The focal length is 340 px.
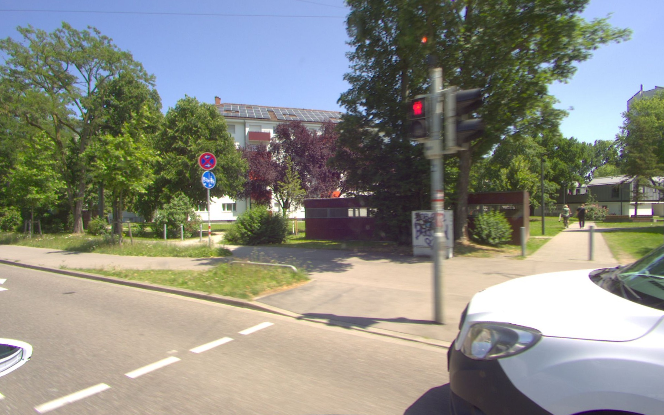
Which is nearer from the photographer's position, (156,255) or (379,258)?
(379,258)

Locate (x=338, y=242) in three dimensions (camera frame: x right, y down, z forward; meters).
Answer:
(0.30, 1.44, 17.62)

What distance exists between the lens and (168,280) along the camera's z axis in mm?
7651

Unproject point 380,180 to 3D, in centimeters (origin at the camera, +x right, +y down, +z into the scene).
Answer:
(165, -111, 1168)

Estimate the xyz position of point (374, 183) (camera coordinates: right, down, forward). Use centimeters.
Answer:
(150, -104, 1222)

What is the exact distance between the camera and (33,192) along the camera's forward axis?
739 inches

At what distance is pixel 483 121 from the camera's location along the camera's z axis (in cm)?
418

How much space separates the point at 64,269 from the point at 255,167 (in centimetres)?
2110

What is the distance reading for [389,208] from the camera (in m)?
12.7

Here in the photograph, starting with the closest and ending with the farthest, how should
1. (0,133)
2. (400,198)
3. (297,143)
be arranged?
(400,198) → (297,143) → (0,133)

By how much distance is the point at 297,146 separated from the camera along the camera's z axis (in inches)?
1140

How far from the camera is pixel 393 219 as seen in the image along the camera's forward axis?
12428 mm

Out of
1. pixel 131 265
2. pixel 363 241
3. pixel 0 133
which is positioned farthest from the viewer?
pixel 0 133

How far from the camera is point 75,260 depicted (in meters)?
11.4

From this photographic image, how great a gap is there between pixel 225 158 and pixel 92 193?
79.6ft

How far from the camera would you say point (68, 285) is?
25.4ft

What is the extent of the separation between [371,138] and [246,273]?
6546 millimetres

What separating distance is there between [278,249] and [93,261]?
611cm

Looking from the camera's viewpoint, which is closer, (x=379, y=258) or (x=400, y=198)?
(x=379, y=258)

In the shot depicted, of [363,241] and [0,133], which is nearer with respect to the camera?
[363,241]

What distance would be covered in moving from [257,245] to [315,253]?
14.5ft

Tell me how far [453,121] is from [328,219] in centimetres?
1470

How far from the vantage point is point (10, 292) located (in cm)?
709
